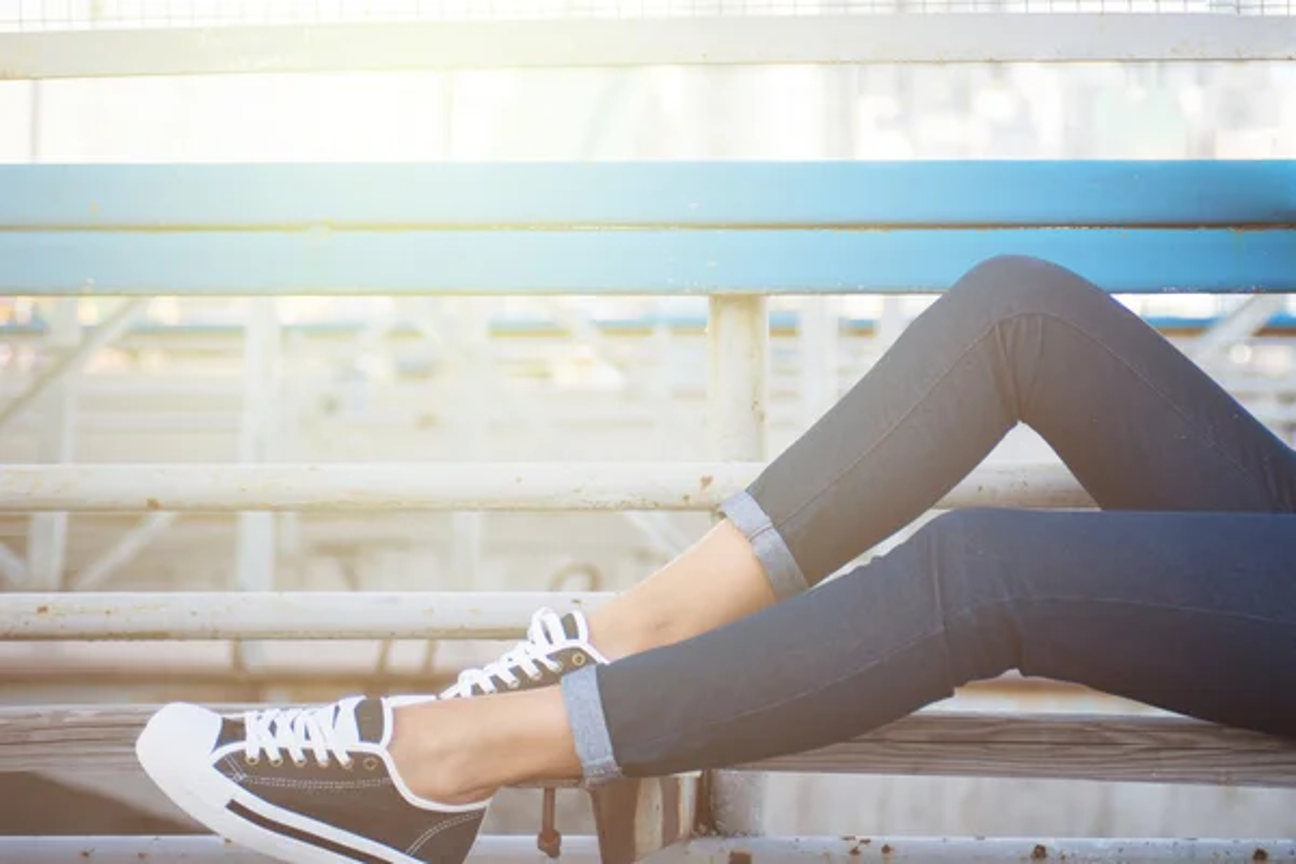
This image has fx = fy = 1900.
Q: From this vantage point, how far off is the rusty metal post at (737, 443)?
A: about 1.61 meters
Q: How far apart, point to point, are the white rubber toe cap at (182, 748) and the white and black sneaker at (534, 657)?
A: about 0.25 meters
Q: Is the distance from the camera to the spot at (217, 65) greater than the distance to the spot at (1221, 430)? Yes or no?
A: yes
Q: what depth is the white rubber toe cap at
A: about 1.27 meters
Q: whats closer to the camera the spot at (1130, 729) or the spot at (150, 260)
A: the spot at (1130, 729)
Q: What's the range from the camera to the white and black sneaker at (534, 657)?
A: about 1.35 meters
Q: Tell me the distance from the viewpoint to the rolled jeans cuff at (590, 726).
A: about 1.25 meters
